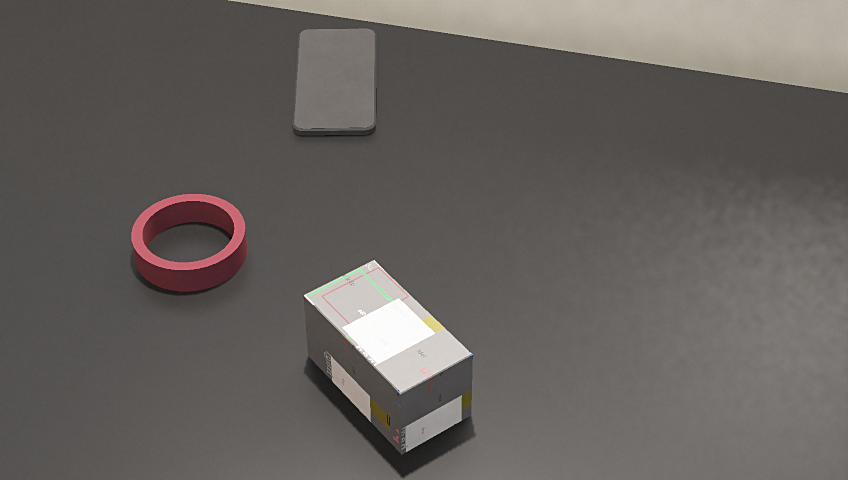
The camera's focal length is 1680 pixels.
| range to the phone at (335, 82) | 1.56 m |
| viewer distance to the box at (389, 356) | 1.22 m |
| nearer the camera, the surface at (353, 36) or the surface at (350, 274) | the surface at (350, 274) |
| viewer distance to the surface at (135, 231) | 1.39 m |
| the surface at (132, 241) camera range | 1.38 m |
